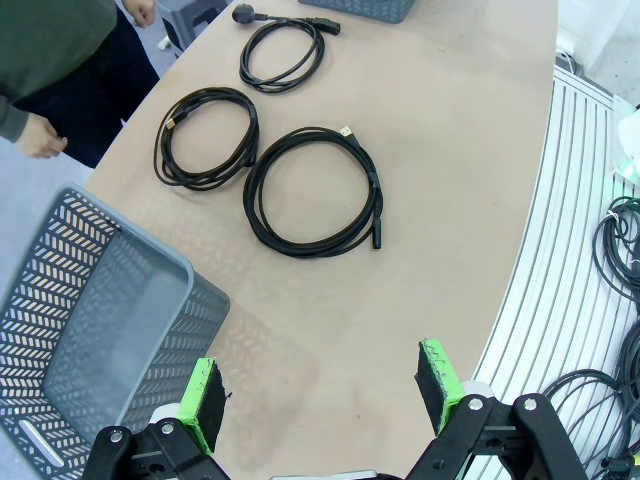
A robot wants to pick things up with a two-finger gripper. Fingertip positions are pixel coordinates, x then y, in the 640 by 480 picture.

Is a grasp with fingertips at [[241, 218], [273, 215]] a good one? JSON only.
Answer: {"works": true}

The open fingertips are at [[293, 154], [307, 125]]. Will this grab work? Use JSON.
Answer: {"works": false, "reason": "slips"}

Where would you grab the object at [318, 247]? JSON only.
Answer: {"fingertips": [[238, 208], [270, 200]]}

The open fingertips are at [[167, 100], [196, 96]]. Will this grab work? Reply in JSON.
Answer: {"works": false, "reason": "finger_hits_object"}

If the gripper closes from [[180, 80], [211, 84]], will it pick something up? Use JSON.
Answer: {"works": false, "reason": "misses"}

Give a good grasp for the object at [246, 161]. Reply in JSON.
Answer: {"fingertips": [[153, 132], [182, 132]]}

